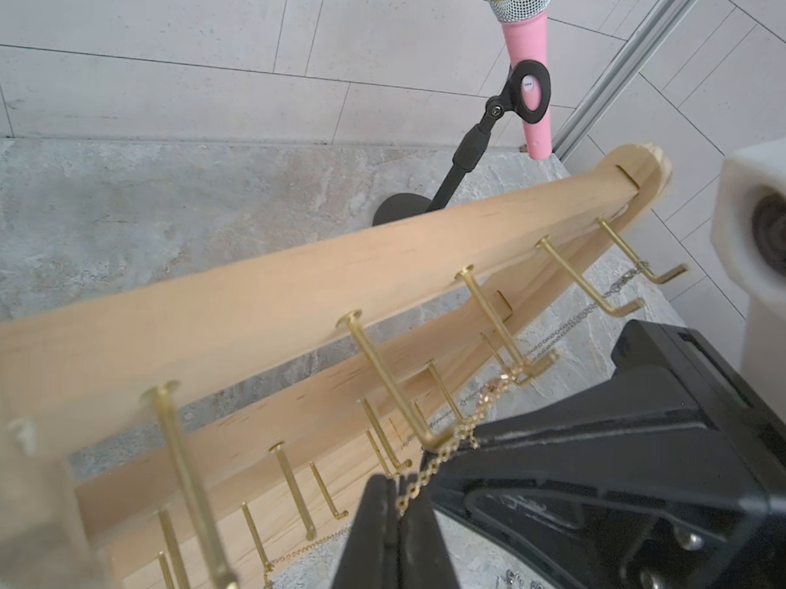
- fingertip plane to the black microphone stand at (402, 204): 41 centimeters
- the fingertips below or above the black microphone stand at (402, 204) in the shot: below
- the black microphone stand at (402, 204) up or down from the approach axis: down
